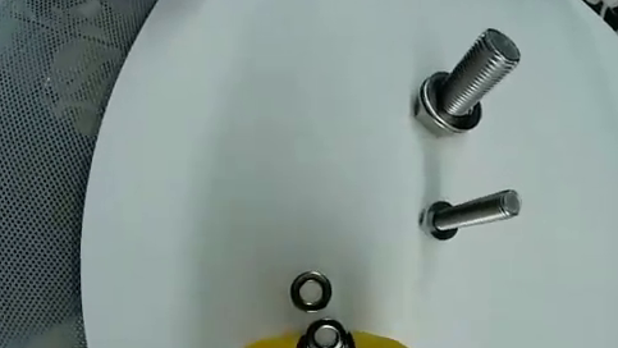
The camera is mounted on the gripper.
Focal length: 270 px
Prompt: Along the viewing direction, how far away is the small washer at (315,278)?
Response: 13 cm.

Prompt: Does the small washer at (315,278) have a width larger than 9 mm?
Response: Yes.

